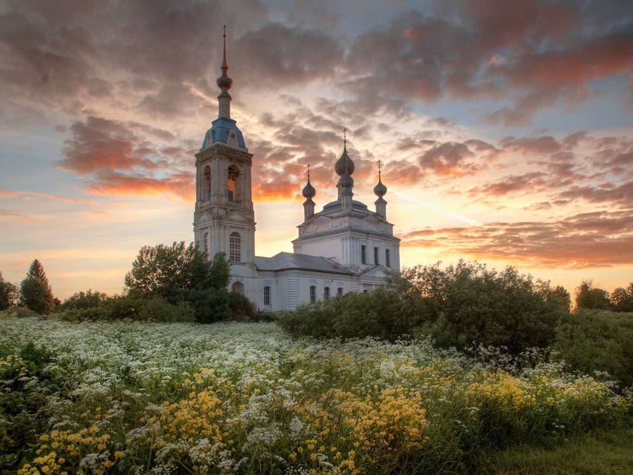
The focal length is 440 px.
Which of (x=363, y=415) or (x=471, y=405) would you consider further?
(x=471, y=405)

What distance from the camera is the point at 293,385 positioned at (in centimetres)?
651

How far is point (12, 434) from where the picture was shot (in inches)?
208

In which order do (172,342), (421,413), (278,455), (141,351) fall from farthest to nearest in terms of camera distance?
(172,342)
(141,351)
(421,413)
(278,455)

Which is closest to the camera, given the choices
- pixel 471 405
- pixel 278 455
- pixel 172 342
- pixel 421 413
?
pixel 278 455

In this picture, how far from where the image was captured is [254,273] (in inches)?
1673

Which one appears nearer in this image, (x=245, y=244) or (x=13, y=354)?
(x=13, y=354)

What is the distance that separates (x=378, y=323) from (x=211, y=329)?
7449mm

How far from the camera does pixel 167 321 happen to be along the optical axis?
73.2 ft

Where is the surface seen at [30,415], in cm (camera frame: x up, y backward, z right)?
(-229, -580, -369)

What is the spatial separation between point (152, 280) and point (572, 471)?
93.1ft

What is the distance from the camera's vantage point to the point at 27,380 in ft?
22.7

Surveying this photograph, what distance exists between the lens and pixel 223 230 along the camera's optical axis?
3973 centimetres

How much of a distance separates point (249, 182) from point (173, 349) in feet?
108

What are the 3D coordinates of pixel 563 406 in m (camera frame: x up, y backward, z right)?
(-3.36, -8.57, 4.91)

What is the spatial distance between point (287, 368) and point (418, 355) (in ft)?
11.2

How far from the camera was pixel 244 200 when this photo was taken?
4202 centimetres

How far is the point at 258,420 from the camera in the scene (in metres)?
5.18

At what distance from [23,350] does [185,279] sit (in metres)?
23.9

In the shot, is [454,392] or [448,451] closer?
[448,451]

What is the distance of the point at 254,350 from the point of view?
9.58m

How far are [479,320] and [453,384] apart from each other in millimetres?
7960

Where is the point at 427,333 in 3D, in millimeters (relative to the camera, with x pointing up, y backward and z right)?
(-3238, -14749, 3741)
